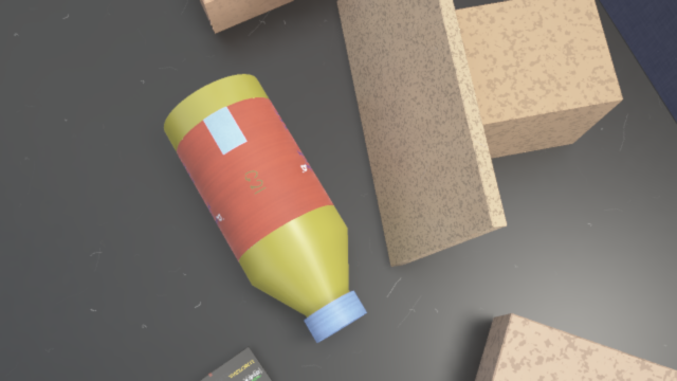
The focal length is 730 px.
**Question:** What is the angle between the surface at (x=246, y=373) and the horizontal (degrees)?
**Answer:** about 15°

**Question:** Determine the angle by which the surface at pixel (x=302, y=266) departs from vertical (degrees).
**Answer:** about 59°

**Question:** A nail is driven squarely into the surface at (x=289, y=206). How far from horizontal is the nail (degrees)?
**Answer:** about 76°

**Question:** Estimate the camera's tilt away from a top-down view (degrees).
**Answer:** about 13°

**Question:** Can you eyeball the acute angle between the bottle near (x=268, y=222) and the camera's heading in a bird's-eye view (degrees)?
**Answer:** about 33°

